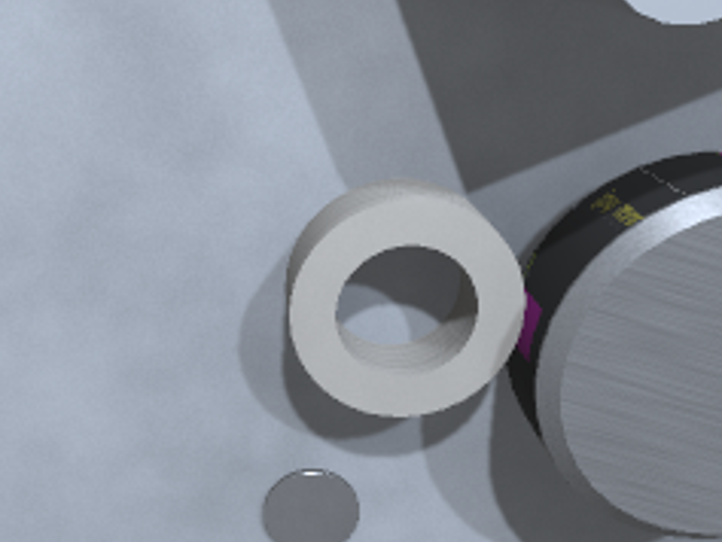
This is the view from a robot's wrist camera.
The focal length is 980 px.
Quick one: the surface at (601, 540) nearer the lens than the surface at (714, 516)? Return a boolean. false
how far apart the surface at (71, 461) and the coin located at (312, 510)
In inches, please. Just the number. 2.6
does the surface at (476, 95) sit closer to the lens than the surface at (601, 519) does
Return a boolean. true
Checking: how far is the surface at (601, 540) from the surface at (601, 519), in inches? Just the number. 0.3
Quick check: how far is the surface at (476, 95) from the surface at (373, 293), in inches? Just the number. 2.0
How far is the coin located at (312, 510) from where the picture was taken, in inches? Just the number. 10.2
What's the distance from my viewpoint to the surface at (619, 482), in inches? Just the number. 9.0
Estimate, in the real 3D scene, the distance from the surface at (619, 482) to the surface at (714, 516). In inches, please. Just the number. 0.9
